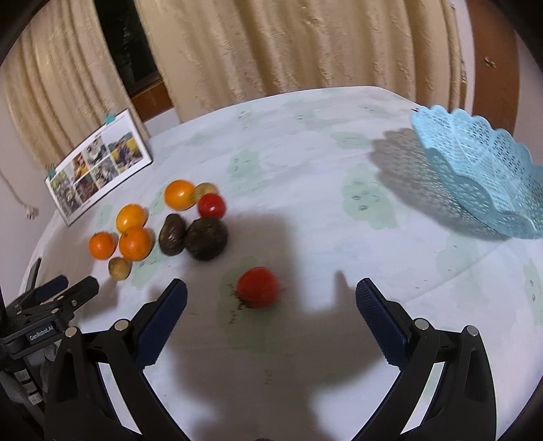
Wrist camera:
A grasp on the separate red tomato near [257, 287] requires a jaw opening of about 0.027 meters.
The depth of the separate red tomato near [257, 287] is 0.122 meters.
